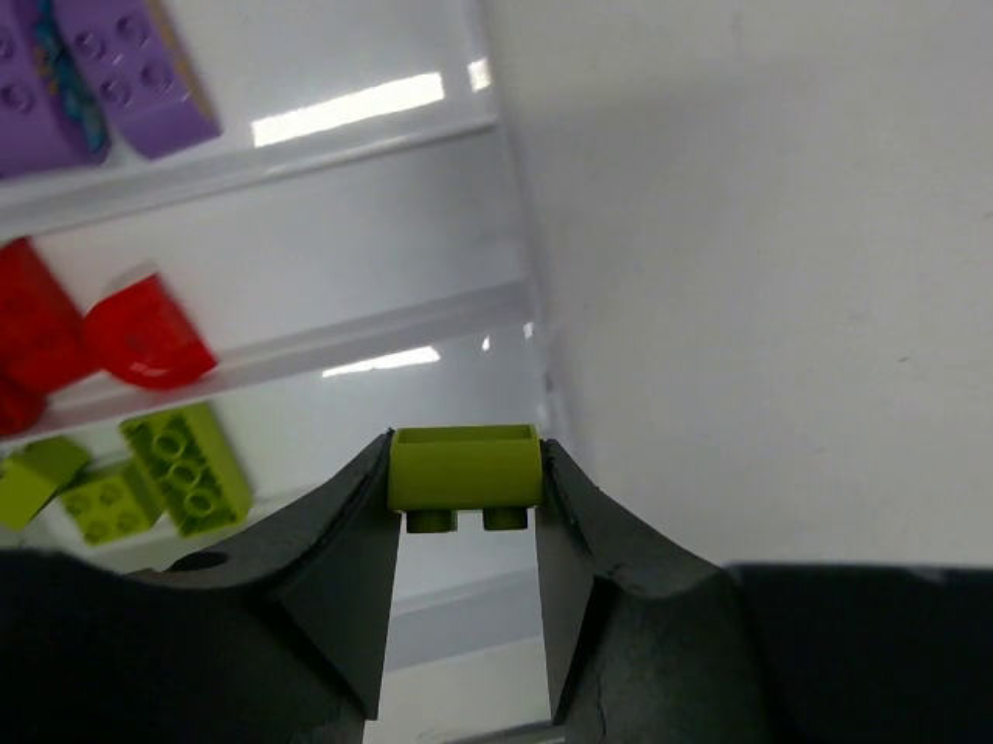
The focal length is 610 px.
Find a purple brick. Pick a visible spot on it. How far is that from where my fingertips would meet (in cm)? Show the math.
Where the fingertips would meet: at (470, 448), depth ≈ 14.9 cm
Purple brick: at (121, 42), depth ≈ 21.7 cm
Forward = object depth - fingertip depth = 21.7 - 14.9 = 6.8 cm
Right of the fingertips ≈ -12.9 cm
Down from the fingertips ≈ -13.8 cm
Total distance = √(forward² + right² + down²) = √(6.8² + (-12.9)² + (-13.8)²) = 20.1 cm
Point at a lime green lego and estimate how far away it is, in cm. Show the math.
Pixel: (180, 448)
Edges: (163, 413), (220, 527)
Apparent size = √((220 - 163)² + (527 - 413)²) = 127 px
True size ≈ 6.0 cm
Distance = focal length × true size / apparent size = 610 × 6.0 / 127 = 28.8 cm
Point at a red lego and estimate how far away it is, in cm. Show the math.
Pixel: (143, 340)
Edges: (113, 295), (174, 388)
Apparent size = √((174 - 113)² + (388 - 295)²) = 111 px
True size ≈ 4.7 cm
Distance = focal length × true size / apparent size = 610 × 4.7 / 111 = 25.8 cm
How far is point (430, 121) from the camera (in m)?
0.255
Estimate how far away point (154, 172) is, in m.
0.251
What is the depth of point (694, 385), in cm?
31.6
